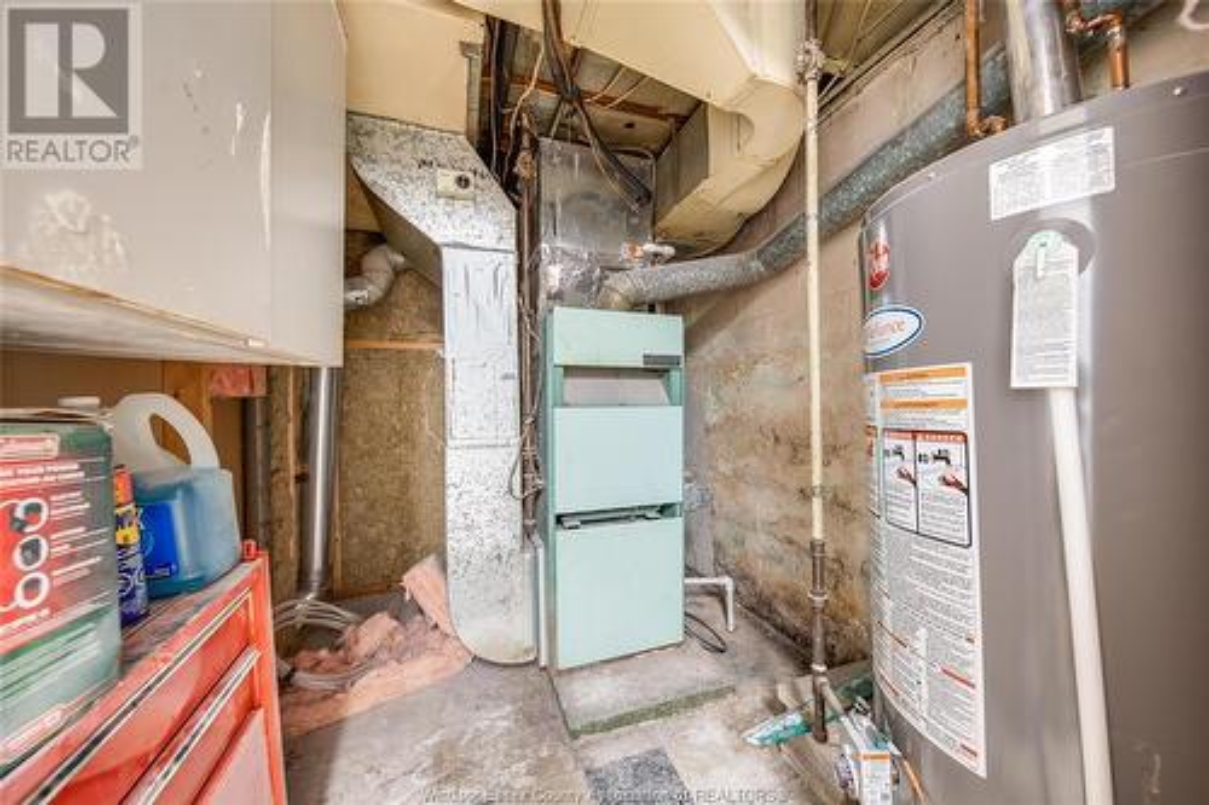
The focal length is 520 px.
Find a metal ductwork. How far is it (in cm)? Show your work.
Position in the image: (475, 361)
Endpoints: (426, 129), (513, 661)
Size in the image = sqrt((513 - 426)^2 + (661 - 129)^2) = 539 px
Physical size ≈ 157.4 cm
Distance = focal length * physical size / size in the image = 520 * 157.4 / 539 = 151.9 cm
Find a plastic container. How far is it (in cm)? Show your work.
Position in the image: (177, 496)
Endpoints: (146, 395), (204, 586)
Size in the image = sqrt((204 - 146)^2 + (586 - 395)^2) = 200 px
Physical size ≈ 30.6 cm
Distance = focal length * physical size / size in the image = 520 * 30.6 / 200 = 79.6 cm
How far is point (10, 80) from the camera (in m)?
0.49
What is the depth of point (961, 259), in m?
0.67
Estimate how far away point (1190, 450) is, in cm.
57.4
